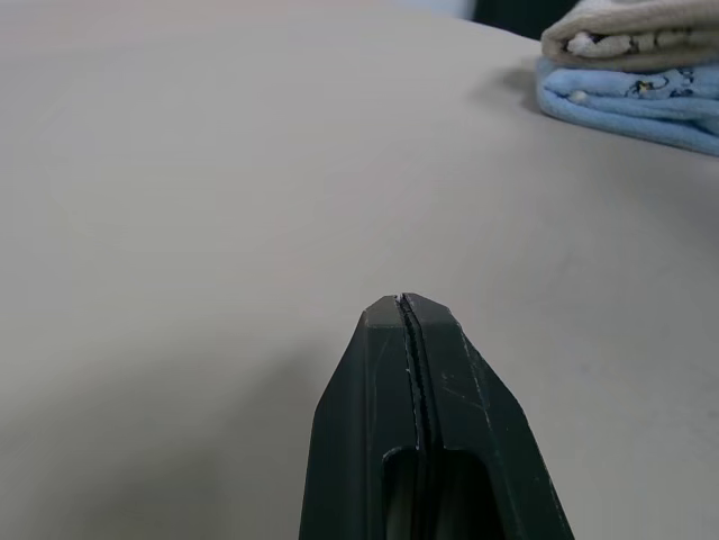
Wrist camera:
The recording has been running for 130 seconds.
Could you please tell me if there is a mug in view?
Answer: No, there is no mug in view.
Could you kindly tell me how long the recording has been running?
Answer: The recording has been running for 130 seconds.
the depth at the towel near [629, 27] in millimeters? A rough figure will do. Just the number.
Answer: 322
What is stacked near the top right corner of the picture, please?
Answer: It is a stack of folded towels, a beige one on top of a light blue one.
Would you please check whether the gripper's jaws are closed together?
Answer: Yes, the gripper's jaws are closed together.
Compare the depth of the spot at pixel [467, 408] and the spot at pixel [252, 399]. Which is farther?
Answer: spot at pixel [252, 399]
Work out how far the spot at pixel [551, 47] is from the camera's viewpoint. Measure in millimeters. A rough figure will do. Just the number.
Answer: 362
